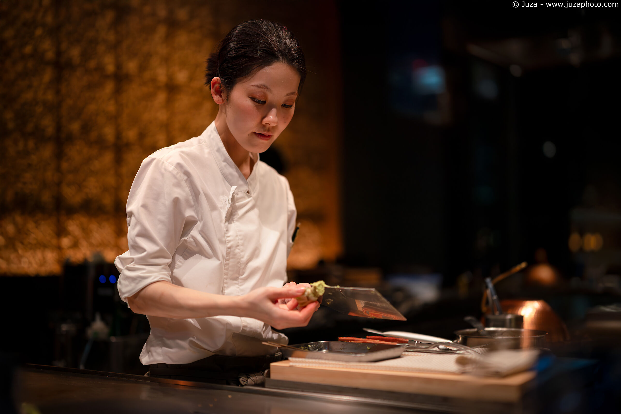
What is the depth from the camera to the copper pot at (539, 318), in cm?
200.0
